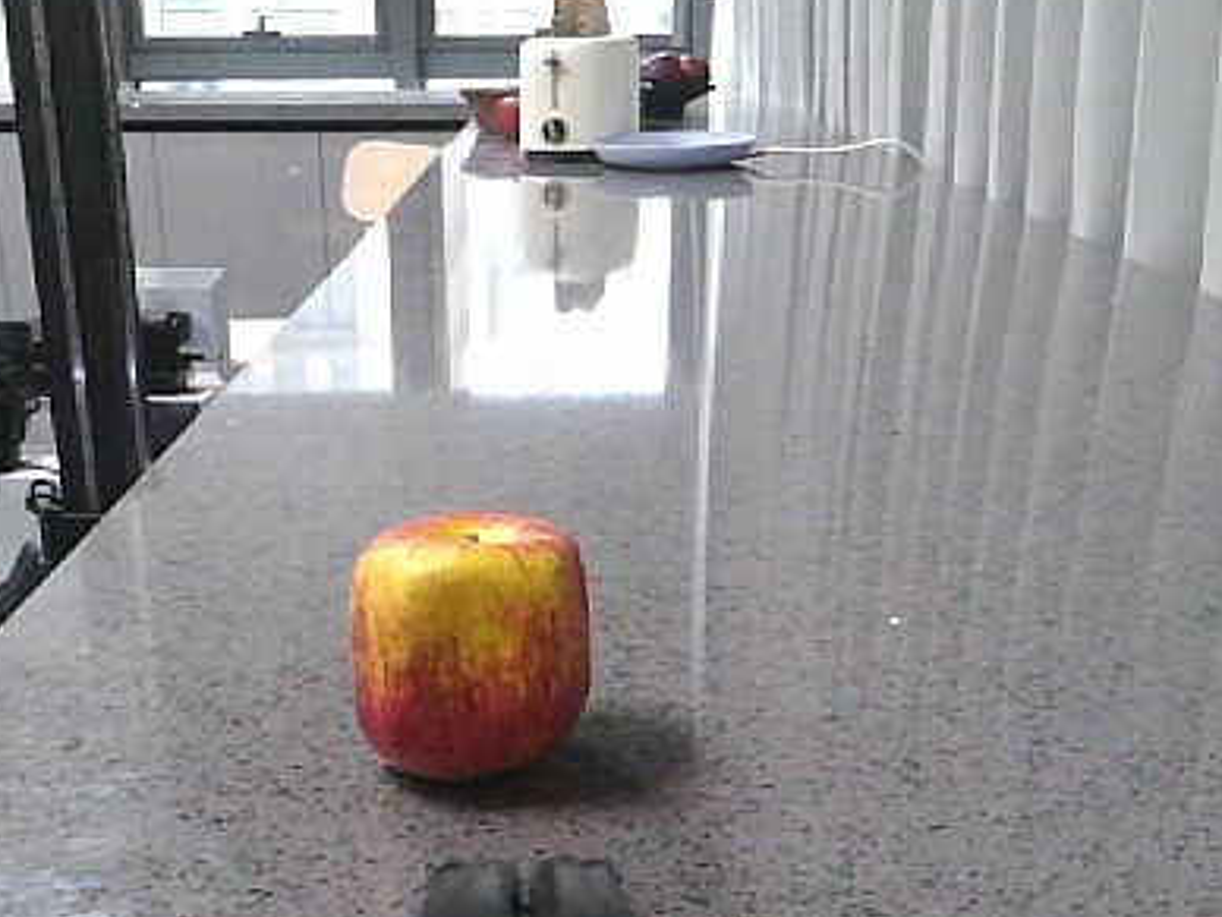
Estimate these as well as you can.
The Euclidean distance from the grey speckled counter @ 1037,575 to the apple @ 473,647 measures 26.9 cm.
When the apple @ 473,647 and the grey speckled counter @ 1037,575 are compared by distance to the camera, the closer is the apple.
To fit around the apple @ 473,647, the fingers should spread 6.4 cm.
